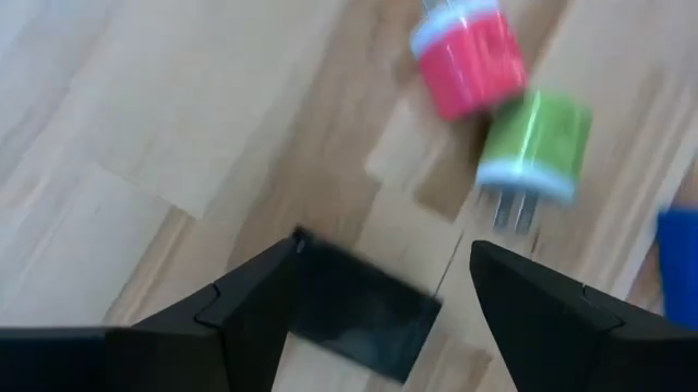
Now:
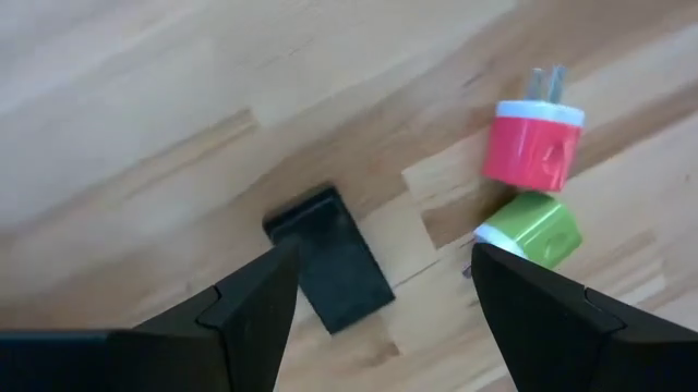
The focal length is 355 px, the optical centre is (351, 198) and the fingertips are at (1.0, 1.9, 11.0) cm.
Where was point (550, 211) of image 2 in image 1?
[535, 106]
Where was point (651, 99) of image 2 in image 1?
out of view
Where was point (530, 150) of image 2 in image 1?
[469, 62]
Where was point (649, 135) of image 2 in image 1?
out of view
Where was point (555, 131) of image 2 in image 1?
[477, 27]
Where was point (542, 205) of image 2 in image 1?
[523, 105]
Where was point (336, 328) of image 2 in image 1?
[404, 376]
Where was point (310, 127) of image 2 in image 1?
[245, 186]
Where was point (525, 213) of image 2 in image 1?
[511, 125]
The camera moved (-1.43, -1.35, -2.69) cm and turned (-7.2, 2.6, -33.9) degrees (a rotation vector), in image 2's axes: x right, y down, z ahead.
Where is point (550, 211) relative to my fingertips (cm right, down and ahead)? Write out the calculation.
In image 1: (535, 106)
Lens distortion: small
Without the rotation = (535, 106) rotated by (7.2, -2.6, 33.9) degrees = (552, 178)
Parallax in y = 178 − 211 = -33 px
Pixels from centre = 178 − 198 = -20 px
Depth = (focal length × move down − pixels from centre × move ahead) ÷ parallax = (355 × (-1.35) − (-20) × (-2.69)) ÷ (-33) = (-479.25 − 53.8) ÷ (-33) = -533.05 ÷ (-33) = 16.2 cm
Right of the camera = (x − centre x) × depth ÷ focal length = (550 − 351) × 16.2 ÷ 355 = 9.1 cm
Down from the camera = (y − centre y) × depth ÷ focal length = (211 − 198) × 16.2 ÷ 355 = 0.6 cm
Offset = (right, down, depth) − fingertips = (9.1, 0.6, 16.2) − (1.0, 1.9, 11.0) = (8.1, -1.3, 5.2) cm
Would closing now pinch that exact spot? no
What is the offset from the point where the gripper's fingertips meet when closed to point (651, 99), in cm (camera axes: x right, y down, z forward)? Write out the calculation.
In image 1: out of view, so can't triangulate
Estimated depth ≈ 18.8 cm
Right of the camera ≈ 16.2 cm
Down from the camera ≈ -5.4 cm
Offset = (right, down, depth) − fingertips = (16.2, -5.4, 18.8) − (1.0, 1.9, 11.0) = (15.2, -7.3, 7.8) cm
Would closing now pinch that exact spot? no
